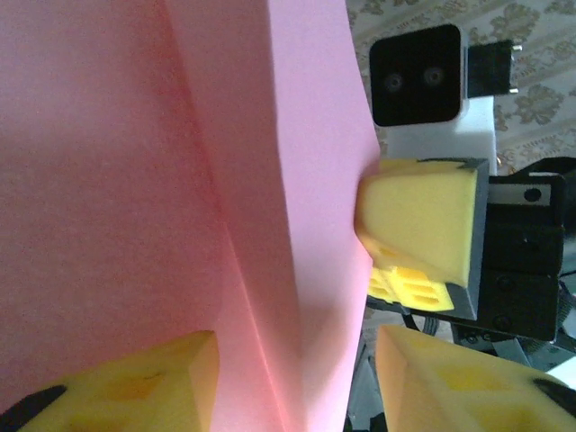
Taking depth into account, the spot at pixel (x=400, y=45) and the spot at pixel (x=340, y=246) are 115 millimetres apart.
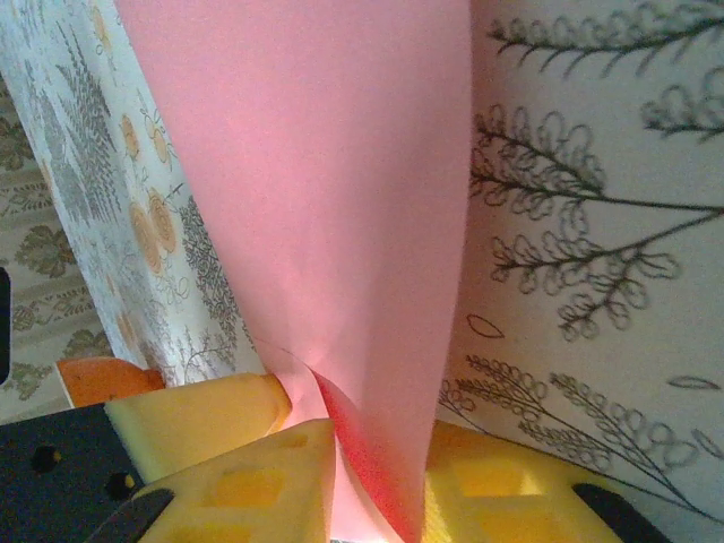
Taking depth into account, the spot at pixel (x=82, y=169) and the spot at pixel (x=194, y=320) are 179 millimetres apart.
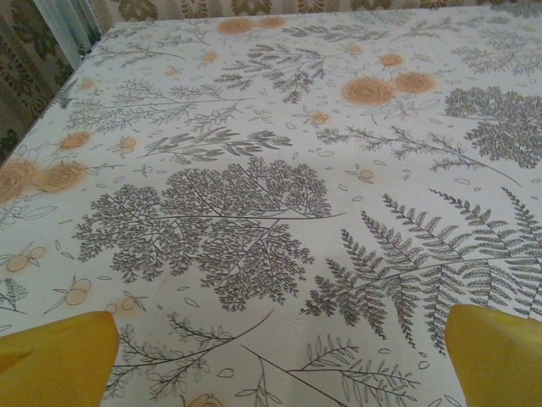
Taking depth into account, the spot at pixel (x=298, y=102) and the spot at pixel (x=141, y=118) are 129 millimetres apart.
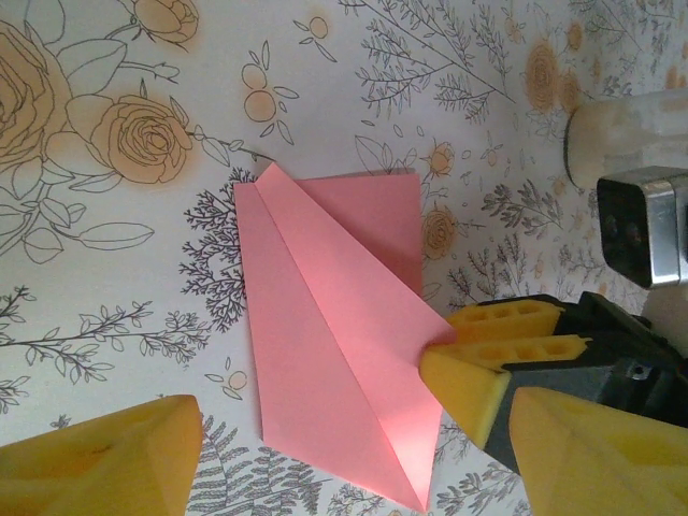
Taking depth into account, the spot at pixel (x=105, y=48) and the spot at pixel (x=655, y=17) are 482 millimetres apart.
